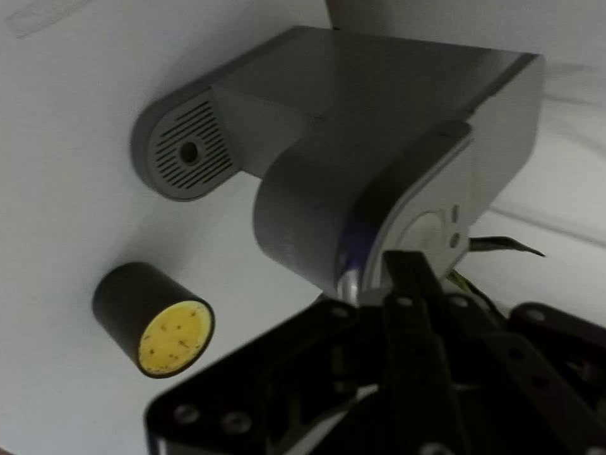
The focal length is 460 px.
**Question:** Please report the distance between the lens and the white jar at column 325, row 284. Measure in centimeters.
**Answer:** white jar not found

**Question:** Do you have the boxy coffee maker in sight? (Y/N)
**Answer:** Y

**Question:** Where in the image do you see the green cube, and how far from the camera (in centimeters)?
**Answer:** can't see any green cube

**Question:** Tell me if the dark candle jar is beyond 30 cm from the camera. (Y/N)
**Answer:** Y

